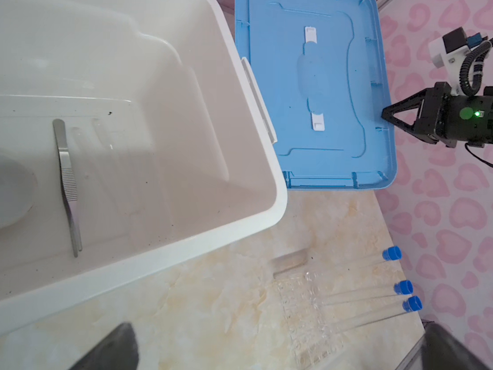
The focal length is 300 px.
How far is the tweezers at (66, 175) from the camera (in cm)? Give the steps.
Real size ~ 13.9 cm
Endpoints: (59, 119), (77, 256)
Apparent size = sqrt((77 - 59)**2 + (256 - 119)**2) = 138 px
Depth = focal length * real size / apparent size = 300 * 13.9 / 138 = 30.2 cm
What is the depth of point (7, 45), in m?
0.257
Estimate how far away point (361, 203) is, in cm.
68.0
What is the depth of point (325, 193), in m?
0.604
